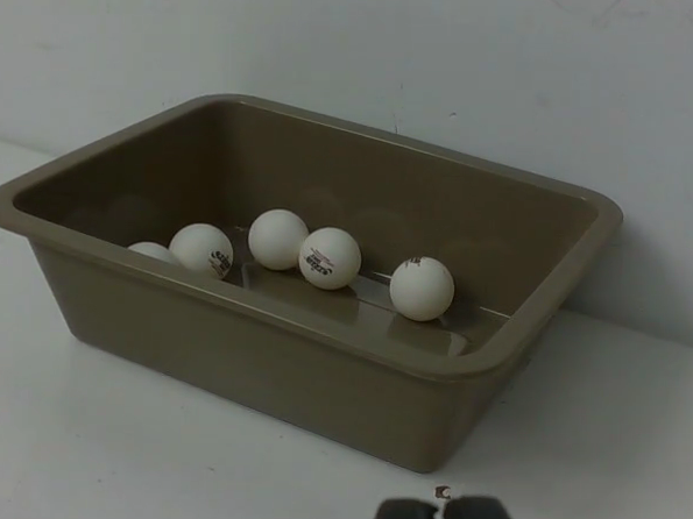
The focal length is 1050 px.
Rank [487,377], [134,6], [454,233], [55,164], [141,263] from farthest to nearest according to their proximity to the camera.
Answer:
[134,6], [454,233], [55,164], [141,263], [487,377]

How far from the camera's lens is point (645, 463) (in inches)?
21.73

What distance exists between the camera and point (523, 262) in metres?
0.657

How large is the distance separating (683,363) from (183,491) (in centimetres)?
31.4

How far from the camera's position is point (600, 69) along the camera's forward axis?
24.30 inches

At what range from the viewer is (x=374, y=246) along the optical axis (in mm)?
712

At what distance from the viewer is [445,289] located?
652mm

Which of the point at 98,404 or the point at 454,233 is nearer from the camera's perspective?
the point at 98,404

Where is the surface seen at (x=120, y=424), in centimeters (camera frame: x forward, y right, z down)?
(56.6, -12.0, 8.8)

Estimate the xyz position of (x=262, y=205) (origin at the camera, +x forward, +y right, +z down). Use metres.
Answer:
(0.749, -0.059, -0.038)

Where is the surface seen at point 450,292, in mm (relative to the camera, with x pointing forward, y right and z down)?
(659, 65, 21)

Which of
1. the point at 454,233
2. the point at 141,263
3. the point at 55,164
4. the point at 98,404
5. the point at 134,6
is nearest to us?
the point at 141,263

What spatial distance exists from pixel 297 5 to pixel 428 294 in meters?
0.213

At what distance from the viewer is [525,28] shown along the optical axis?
630 mm

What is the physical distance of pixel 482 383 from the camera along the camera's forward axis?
502mm

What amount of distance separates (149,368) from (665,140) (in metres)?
0.328

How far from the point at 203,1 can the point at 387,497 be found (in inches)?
15.11

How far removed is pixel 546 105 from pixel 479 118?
46 millimetres

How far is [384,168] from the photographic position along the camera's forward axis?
2.248ft

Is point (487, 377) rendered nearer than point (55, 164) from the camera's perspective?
Yes

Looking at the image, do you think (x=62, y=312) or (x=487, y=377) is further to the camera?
(x=62, y=312)

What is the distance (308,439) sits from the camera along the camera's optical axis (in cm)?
56.0

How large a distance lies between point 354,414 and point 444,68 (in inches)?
9.81
